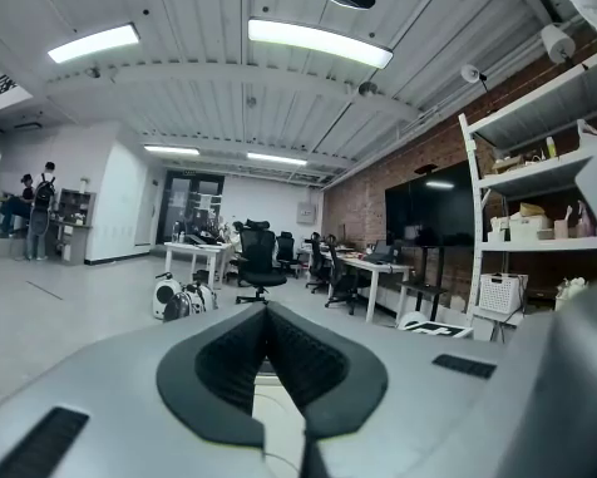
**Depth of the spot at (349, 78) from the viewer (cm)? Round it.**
Its depth is about 183 cm.

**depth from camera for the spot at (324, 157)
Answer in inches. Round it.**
Maybe 159 in.

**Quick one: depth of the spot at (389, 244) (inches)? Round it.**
Approximately 90 in.

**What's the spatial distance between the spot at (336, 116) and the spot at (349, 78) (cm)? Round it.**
80 cm

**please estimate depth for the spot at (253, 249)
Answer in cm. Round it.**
Close to 241 cm.

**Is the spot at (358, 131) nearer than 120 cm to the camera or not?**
no

